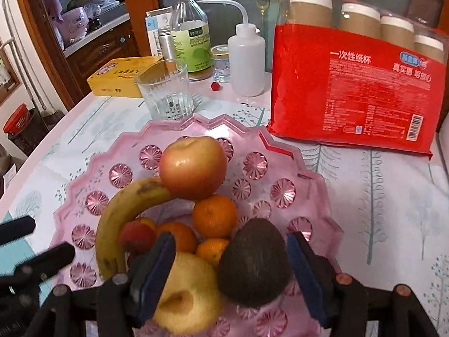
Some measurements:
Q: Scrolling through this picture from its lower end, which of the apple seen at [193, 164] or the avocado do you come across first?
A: the avocado
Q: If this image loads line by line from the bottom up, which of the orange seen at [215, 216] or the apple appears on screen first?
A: the orange
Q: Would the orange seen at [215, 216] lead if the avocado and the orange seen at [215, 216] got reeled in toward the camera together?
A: no
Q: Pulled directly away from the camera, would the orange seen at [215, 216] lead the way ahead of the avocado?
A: yes
